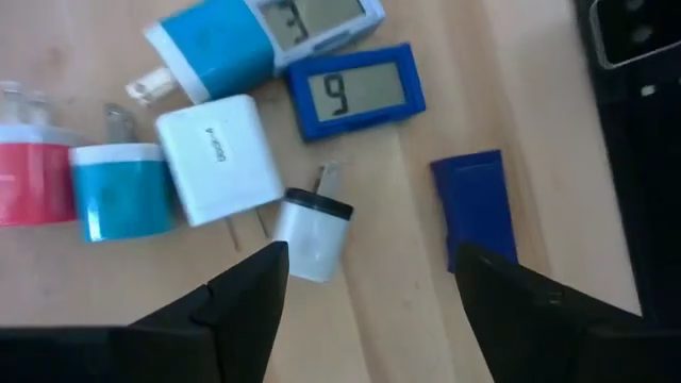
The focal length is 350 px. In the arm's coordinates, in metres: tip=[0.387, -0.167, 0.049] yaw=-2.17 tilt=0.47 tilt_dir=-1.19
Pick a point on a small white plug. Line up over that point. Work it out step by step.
Small white plug: pixel (313, 230)
Going straight down, the gripper lands at: (346, 244)
Gap right in the image ~ -0.014 m
Gap up in the image ~ 0.006 m
Image right, in the arm's axes = (cos(yaw), sin(yaw)) = (cos(-2.17), sin(-2.17)) = (-0.564, -0.826)
Image up, in the arm's axes = (-sin(yaw), cos(yaw)) = (0.826, -0.564)
Move = gap right * image right + gap up * image up = -0.014 * (-0.564, -0.826) + 0.006 * (0.826, -0.564) = (0.013, 0.008) m
Target = tip + move = (0.387, -0.167) + (0.013, 0.008) = (0.400, -0.159) m
Distance to move = sqrt(0.013**2 + 0.008**2) = 0.015 m
Lined up already (within 0.02 m)? 0.015 < 0.02, so yes
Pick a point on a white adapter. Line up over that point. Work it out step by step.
White adapter: pixel (217, 160)
Going straight down, the gripper lands at: (346, 244)
Gap right in the image ~ -0.051 m
Gap up in the image ~ 0.033 m
Image right, in the arm's axes = (cos(yaw), sin(yaw)) = (cos(-2.17), sin(-2.17)) = (-0.564, -0.826)
Image up, in the arm's axes = (-sin(yaw), cos(yaw)) = (0.826, -0.564)
Move = gap right * image right + gap up * image up = -0.051 * (-0.564, -0.826) + 0.033 * (0.826, -0.564) = (0.056, 0.024) m
Target = tip + move = (0.387, -0.167) + (0.056, 0.024) = (0.443, -0.143) m
Distance to move = sqrt(0.056**2 + 0.024**2) = 0.061 m
Lined up already (within 0.02 m)? 0.061 >= 0.02, so no
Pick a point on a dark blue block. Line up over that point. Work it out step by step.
Dark blue block: pixel (479, 202)
Going straight down, the gripper lands at: (346, 244)
Gap right in the image ~ 0.077 m
Gap up in the image ~ 0.017 m
Image right, in the arm's axes = (cos(yaw), sin(yaw)) = (cos(-2.17), sin(-2.17)) = (-0.564, -0.826)
Image up, in the arm's axes = (-sin(yaw), cos(yaw)) = (0.826, -0.564)
Move = gap right * image right + gap up * image up = 0.077 * (-0.564, -0.826) + 0.017 * (0.826, -0.564) = (-0.029, -0.073) m
Target = tip + move = (0.387, -0.167) + (-0.029, -0.073) = (0.358, -0.240) m
Distance to move = sqrt((-0.029)**2 + (-0.073)**2) = 0.079 m
Lined up already (within 0.02 m)? 0.079 >= 0.02, so no
